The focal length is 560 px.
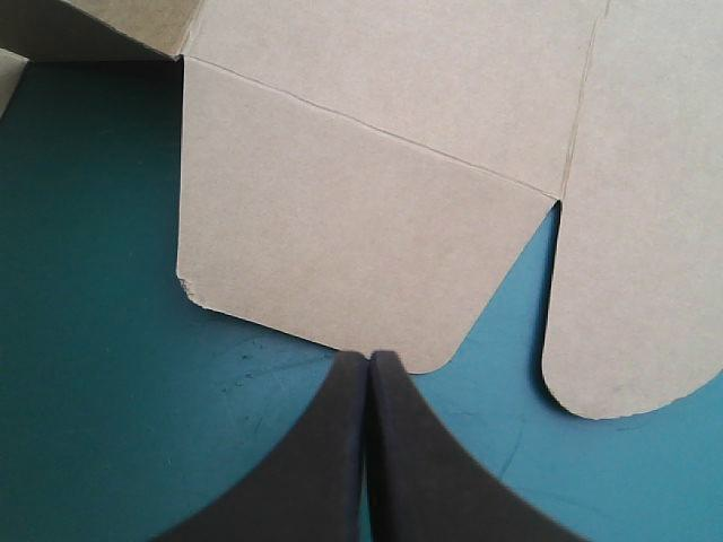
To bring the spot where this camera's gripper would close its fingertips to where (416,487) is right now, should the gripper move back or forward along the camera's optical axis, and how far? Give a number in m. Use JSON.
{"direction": "back", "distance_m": 0.052}

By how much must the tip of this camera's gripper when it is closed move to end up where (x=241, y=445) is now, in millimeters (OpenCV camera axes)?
(-51, 51, 111)

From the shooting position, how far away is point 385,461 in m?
0.079

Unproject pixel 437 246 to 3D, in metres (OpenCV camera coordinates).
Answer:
(0.035, 0.001, 0.253)

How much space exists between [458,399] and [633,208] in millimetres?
123

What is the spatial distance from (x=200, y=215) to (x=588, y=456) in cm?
19.7

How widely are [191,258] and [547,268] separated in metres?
0.161

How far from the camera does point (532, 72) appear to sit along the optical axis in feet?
0.926

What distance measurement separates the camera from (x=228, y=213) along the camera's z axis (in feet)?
0.820

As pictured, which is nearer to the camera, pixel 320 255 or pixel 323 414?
pixel 323 414

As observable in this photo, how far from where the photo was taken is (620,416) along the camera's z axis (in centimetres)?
24.1

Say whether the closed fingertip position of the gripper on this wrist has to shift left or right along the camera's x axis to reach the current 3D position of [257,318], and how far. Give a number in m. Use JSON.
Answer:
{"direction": "left", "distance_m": 0.046}

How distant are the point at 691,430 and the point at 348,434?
219 millimetres

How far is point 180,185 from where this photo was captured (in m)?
0.261

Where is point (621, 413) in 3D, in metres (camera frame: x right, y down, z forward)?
(0.112, 0.073, 0.241)

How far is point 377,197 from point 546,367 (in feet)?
0.347

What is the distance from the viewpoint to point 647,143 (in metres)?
0.275

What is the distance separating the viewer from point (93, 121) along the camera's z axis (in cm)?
26.8

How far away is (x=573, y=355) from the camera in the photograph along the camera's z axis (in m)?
0.247

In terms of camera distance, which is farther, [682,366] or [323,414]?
[682,366]

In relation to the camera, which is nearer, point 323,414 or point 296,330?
point 323,414

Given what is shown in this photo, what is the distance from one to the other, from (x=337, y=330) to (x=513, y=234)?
93mm

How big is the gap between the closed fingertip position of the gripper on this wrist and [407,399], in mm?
28

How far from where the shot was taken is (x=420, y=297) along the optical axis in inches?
9.75

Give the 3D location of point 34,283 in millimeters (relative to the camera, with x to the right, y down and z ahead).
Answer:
(-142, 17, 246)
